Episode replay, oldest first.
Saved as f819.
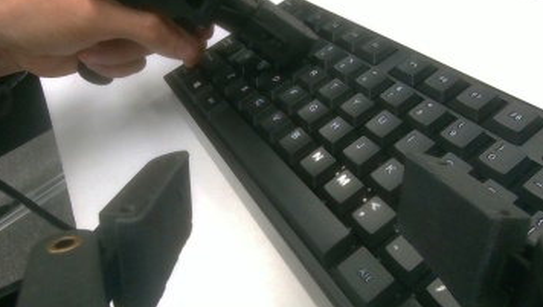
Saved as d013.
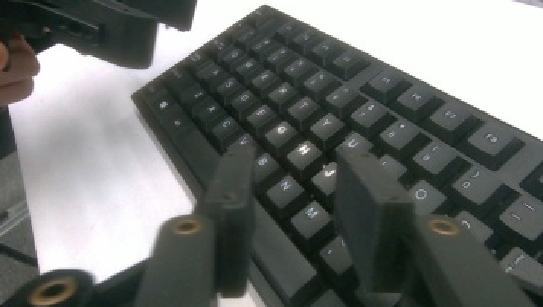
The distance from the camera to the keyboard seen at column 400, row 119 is 157 mm.
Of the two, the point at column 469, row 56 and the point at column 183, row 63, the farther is the point at column 183, row 63.
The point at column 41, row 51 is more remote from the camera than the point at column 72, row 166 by 122 mm.
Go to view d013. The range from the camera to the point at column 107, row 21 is 125 mm.
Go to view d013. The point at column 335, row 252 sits 130 mm from the camera.
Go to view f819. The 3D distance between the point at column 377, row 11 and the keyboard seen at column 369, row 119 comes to 134 mm.
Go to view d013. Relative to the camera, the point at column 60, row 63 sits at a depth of 327 mm.
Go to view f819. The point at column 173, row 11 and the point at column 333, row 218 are 135 mm apart.
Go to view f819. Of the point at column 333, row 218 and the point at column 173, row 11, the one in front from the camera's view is the point at column 333, row 218.
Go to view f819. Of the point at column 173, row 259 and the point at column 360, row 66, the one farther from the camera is the point at column 360, row 66.
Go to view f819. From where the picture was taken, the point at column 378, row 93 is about 183 mm away.
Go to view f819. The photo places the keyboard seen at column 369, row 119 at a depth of 174 mm.
